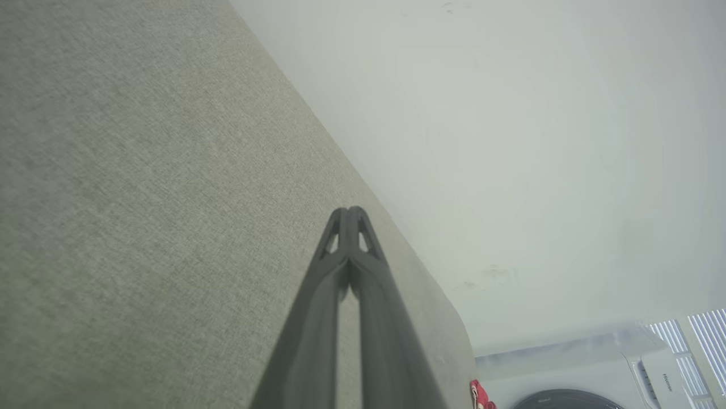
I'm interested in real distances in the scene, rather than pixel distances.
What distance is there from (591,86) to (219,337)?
72.5 cm

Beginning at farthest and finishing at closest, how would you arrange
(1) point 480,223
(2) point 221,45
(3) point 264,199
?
(1) point 480,223, (2) point 221,45, (3) point 264,199

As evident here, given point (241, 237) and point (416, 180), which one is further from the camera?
point (416, 180)

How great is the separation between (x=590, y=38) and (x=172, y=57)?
65.6 centimetres

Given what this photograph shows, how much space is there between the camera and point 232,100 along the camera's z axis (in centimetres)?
25.8

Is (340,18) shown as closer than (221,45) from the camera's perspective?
No

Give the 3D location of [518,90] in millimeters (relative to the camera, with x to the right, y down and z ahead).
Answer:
(316, -208, 555)

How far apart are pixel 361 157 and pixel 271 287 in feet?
1.611

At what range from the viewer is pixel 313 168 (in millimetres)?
335

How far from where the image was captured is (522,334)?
1035mm

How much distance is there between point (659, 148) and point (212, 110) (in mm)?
874

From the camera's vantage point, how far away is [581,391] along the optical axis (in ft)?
2.758

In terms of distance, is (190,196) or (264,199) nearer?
(190,196)

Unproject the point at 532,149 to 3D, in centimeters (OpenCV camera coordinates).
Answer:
(38.7, -10.0, 62.4)

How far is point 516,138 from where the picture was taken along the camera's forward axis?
24.07 inches

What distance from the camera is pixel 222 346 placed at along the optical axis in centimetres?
16.5

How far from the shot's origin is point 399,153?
65.4 cm

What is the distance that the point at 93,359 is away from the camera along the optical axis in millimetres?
117

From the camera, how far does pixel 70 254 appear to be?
12.1 cm

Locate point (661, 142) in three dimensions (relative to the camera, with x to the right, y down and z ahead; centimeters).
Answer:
(66.9, -11.4, 58.6)

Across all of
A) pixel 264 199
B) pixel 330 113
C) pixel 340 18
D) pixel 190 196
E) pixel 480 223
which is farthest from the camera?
pixel 480 223

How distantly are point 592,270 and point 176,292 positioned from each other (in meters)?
1.061

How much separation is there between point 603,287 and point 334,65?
104.4 cm
